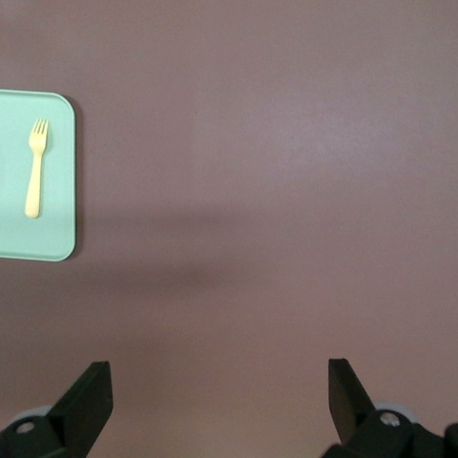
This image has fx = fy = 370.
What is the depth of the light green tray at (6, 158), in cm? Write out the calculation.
Physical size ≈ 26.5 cm
Opposite edges: (6, 91), (6, 257)
Size in pixels = 257 − 91 = 166 px
Distance from the camera = focal length × physical size / size in pixels = 370 × 26.5 / 166 = 59.1 cm
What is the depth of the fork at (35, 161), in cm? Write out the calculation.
Physical size ≈ 15.5 cm
Opposite edges: (29, 216), (40, 119)
Size in pixels = √((40 − 29)² + (216 − 119)²) = 98 px
Distance from the camera = focal length × physical size / size in pixels = 370 × 15.5 / 98 = 58.5 cm
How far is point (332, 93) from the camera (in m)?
0.557
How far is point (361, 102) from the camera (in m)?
0.557
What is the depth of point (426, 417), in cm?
63.9
